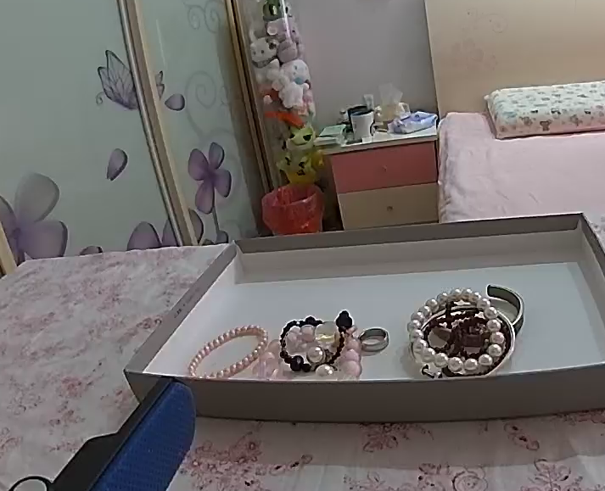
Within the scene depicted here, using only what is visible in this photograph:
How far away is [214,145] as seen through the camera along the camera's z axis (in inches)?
83.46

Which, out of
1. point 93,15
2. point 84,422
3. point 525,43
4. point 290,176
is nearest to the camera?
point 84,422

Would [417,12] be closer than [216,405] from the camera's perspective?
No

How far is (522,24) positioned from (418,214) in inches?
37.57

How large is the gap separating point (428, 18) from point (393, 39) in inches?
7.78

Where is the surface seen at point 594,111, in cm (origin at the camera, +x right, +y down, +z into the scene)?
(103.2, -48.7, 162.5)

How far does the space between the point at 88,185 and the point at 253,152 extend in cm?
118.7

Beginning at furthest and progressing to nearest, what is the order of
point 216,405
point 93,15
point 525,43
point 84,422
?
1. point 525,43
2. point 93,15
3. point 84,422
4. point 216,405

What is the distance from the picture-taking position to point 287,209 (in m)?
2.156

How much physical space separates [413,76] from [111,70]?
1.350 metres

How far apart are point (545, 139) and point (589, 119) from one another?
0.648 feet

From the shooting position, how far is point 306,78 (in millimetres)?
2238

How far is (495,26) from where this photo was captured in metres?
2.001

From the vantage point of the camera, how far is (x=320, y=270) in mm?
478

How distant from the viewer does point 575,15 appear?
1874 mm

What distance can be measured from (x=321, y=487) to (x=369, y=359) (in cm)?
11.1

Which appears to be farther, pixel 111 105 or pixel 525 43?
pixel 525 43

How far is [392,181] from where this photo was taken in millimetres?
2111

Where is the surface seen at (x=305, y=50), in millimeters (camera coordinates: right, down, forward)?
(-12, -901, 2326)

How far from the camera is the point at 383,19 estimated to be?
2.176 meters

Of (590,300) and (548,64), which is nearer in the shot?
(590,300)

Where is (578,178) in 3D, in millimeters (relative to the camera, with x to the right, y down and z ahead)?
(767, -188, 1315)

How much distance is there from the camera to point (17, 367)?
17.37 inches
